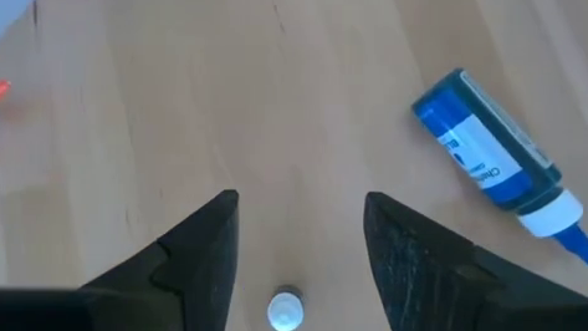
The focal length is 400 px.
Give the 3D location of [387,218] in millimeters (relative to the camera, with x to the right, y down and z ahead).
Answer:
(20, 11, 91)

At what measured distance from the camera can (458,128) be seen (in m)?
0.218

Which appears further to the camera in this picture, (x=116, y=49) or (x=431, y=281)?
(x=116, y=49)

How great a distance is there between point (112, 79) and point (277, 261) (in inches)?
6.34

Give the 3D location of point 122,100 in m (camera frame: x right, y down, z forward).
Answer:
(-0.113, -0.043, 0.258)

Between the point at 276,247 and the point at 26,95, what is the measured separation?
19.8 centimetres

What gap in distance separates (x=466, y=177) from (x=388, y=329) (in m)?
0.097

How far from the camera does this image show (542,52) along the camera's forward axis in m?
0.253

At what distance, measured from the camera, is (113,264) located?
24.3 cm

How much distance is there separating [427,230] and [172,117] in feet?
0.674

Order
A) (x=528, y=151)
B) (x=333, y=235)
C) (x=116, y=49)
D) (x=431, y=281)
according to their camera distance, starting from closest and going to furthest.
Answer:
(x=431, y=281) < (x=528, y=151) < (x=333, y=235) < (x=116, y=49)

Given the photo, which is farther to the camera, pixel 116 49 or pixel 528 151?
pixel 116 49

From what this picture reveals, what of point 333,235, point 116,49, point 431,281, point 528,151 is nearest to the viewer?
point 431,281

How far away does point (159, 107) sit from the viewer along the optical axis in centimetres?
25.7

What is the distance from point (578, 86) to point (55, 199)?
1.079ft

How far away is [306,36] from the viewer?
260mm

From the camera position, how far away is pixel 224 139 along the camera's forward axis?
9.91 inches

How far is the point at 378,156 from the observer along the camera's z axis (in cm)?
24.7

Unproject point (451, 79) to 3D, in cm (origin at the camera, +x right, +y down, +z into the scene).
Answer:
(8.3, -4.6, 22.0)

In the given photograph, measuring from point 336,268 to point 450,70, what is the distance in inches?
5.45

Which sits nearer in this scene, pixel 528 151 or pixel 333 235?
pixel 528 151

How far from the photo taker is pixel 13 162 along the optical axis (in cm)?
25.4

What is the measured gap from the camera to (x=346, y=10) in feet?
0.859
